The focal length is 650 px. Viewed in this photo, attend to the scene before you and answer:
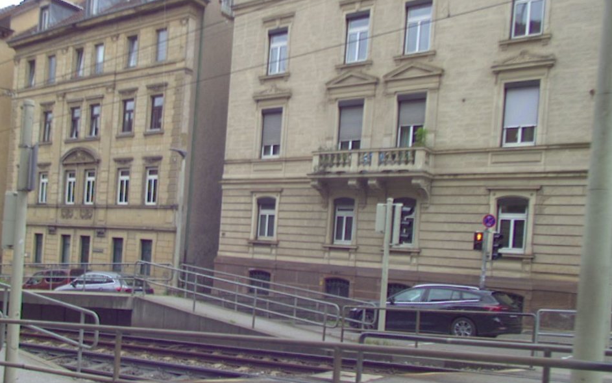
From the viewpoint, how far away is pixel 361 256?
25010mm

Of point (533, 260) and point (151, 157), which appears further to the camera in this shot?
point (151, 157)

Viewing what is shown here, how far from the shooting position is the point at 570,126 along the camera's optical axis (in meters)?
22.0

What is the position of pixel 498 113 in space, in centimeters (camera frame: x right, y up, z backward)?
(618, 243, -2320)

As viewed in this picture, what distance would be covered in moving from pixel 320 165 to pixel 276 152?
3231 mm

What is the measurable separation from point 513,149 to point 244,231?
10953 millimetres

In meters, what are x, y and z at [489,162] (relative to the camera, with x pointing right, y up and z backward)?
(5.93, 0.85, -23.09)

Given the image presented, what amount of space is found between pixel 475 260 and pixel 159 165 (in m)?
15.5

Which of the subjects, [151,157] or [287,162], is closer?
[287,162]

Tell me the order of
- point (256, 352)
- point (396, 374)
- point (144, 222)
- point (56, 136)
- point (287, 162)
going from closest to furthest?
1. point (396, 374)
2. point (256, 352)
3. point (287, 162)
4. point (144, 222)
5. point (56, 136)

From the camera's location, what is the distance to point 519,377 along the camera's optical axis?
1041 cm

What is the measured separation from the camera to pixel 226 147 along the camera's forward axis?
95.3 ft

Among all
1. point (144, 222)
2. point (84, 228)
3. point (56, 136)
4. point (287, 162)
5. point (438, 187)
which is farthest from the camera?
point (56, 136)

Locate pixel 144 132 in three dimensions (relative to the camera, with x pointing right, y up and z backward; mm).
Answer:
(-8062, 2932, -31893)

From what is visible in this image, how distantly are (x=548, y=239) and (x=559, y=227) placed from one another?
453 mm

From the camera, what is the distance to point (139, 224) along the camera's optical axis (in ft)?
103

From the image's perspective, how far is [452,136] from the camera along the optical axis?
23888 mm

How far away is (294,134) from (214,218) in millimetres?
7788

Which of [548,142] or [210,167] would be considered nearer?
[548,142]

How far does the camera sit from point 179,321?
15203 mm

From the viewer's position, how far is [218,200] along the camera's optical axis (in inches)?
1304

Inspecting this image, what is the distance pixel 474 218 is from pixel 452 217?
734mm

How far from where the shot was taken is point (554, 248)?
21.8 metres
